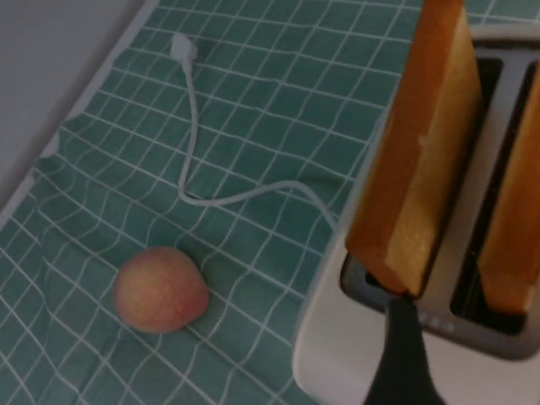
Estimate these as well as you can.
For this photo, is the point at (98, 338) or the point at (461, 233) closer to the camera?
The point at (461, 233).
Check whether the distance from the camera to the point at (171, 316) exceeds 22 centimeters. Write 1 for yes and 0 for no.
1
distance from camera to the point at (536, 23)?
Approx. 46.8 centimeters.
